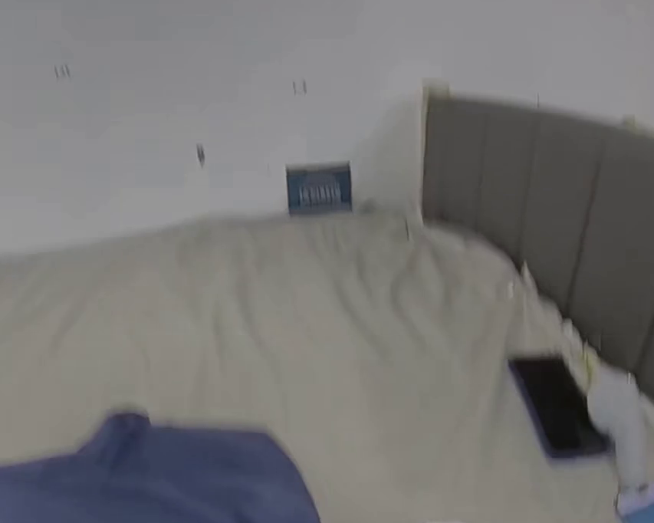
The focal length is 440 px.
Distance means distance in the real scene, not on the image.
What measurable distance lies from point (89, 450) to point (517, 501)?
0.44m

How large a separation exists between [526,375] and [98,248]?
3.171 feet

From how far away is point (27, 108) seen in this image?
3.120 ft

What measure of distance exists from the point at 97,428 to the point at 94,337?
8.68 inches

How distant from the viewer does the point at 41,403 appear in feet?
1.47

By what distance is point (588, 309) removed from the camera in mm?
548

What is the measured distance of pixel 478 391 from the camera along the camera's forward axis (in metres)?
0.48

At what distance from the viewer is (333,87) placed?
1.13m

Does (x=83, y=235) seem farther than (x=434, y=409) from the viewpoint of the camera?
Yes

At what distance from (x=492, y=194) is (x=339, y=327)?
0.42 meters

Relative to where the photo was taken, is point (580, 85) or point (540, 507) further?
point (580, 85)

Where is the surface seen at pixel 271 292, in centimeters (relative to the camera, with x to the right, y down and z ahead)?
(-9.2, 5.1, 71.6)

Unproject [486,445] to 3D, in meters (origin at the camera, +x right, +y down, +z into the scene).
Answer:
(0.173, 0.185, 0.413)

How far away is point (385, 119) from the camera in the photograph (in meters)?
1.19

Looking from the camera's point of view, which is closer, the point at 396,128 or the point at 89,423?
the point at 89,423

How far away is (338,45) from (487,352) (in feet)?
2.93

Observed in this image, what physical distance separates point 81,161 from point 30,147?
0.16m

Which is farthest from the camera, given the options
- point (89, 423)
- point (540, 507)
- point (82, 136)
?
point (82, 136)

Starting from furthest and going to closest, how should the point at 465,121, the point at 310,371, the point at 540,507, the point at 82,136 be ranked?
the point at 82,136, the point at 465,121, the point at 310,371, the point at 540,507

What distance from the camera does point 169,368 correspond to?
52.6 centimetres

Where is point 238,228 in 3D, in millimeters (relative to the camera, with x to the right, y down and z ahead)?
(-215, -85, 1055)

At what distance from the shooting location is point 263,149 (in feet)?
3.77

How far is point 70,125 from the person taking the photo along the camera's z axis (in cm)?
100.0
